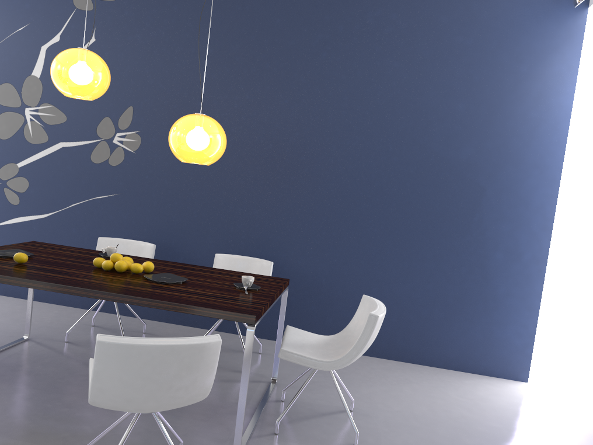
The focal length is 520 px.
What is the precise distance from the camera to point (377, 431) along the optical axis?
10.7ft

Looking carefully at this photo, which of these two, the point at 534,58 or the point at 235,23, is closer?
the point at 534,58

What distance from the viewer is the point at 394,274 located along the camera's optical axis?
15.2 feet

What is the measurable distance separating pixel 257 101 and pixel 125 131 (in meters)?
1.30

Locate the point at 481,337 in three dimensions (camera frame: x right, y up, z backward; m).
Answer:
(1.63, -1.01, -4.55)

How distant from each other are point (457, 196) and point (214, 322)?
250 centimetres

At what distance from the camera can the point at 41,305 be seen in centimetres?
503

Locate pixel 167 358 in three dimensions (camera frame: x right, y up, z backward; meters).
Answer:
(-0.51, -0.54, -2.06)

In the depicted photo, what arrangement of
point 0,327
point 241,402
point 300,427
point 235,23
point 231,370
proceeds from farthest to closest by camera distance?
point 235,23 > point 0,327 > point 231,370 > point 300,427 > point 241,402

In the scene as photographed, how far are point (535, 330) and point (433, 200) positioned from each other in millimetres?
1426

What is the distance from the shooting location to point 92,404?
85.7 inches

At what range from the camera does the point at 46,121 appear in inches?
197

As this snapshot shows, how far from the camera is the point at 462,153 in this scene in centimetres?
448

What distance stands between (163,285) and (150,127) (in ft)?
7.37

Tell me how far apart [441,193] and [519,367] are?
166 cm

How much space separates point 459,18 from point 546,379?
3.28 metres

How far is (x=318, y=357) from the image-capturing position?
308 centimetres

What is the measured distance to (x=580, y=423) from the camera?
379 centimetres

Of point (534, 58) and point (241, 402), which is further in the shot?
point (534, 58)

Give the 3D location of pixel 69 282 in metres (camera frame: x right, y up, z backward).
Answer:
(-1.27, -0.33, -2.89)

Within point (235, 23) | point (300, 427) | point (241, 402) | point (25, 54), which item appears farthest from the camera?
point (25, 54)

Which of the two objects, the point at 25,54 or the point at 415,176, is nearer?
the point at 415,176

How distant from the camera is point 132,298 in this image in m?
2.76
